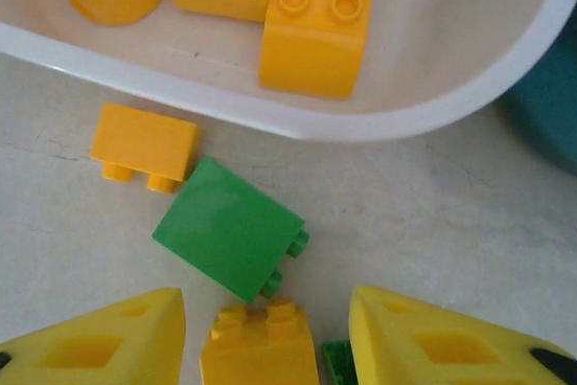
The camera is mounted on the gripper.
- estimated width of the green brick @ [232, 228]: 3.8 cm
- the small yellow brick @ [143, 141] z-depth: 13.1 cm
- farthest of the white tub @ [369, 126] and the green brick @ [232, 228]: The green brick
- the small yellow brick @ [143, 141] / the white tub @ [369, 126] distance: 7.8 cm
